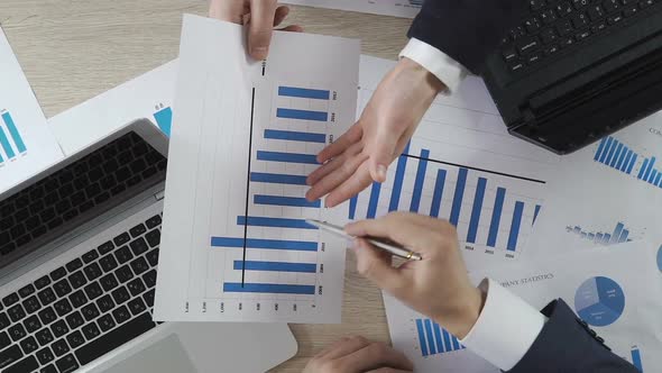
Quick one: is the bar chart document at 254,178 under 12 centimetres wide? Write 1 for yes and 0 for no.
0
What size is the bar chart document at 254,178 along its longest edge in centimetres? Number only.
29.7
